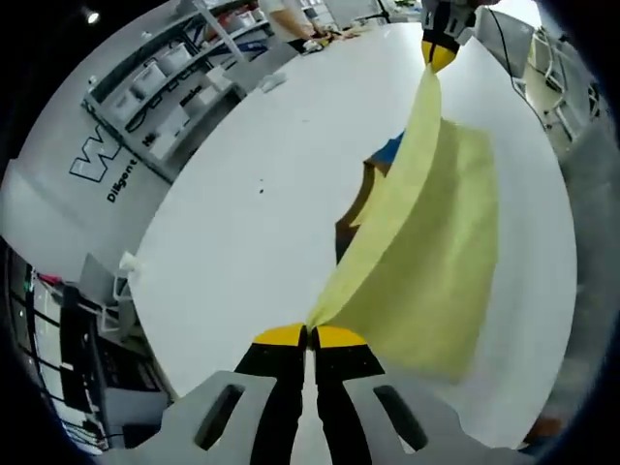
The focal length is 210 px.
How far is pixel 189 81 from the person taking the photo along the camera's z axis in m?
1.702

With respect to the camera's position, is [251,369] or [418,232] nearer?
[251,369]

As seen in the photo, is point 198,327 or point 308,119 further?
point 308,119

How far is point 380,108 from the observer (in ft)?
1.233

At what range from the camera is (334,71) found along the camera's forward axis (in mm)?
589

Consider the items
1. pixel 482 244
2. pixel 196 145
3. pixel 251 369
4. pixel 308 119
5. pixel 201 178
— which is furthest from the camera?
pixel 196 145

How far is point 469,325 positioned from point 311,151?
38.8 centimetres

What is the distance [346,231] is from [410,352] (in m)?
0.170

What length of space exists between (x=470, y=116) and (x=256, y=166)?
1.587 ft

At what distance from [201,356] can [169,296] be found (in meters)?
0.191

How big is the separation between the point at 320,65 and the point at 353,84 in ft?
1.263

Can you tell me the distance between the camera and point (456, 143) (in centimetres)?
24.0

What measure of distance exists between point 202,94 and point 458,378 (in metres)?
2.506

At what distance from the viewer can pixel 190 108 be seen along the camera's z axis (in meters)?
1.702

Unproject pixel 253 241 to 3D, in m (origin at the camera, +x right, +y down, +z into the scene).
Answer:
(-0.103, 0.017, 0.339)

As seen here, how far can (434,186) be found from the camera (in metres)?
0.225

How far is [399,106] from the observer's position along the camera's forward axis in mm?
357

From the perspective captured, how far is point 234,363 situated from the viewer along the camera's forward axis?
0.245m

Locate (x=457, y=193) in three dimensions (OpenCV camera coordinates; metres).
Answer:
(0.181, -0.048, 0.210)

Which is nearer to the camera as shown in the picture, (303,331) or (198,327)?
(303,331)

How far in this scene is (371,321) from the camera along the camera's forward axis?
192 mm

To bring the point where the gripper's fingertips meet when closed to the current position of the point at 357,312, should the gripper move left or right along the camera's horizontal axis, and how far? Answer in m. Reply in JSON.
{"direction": "right", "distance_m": 0.049}

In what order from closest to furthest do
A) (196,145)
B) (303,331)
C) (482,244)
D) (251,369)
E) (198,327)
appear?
(251,369) < (303,331) < (482,244) < (198,327) < (196,145)

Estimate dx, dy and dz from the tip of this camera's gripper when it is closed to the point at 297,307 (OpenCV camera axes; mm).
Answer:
(-18, 47, 128)

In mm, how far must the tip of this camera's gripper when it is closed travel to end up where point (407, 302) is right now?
115

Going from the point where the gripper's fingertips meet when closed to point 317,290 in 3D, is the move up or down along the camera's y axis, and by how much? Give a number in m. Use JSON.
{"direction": "down", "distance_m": 0.024}

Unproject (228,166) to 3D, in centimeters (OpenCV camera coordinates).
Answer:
(-23.8, -18.1, 51.7)
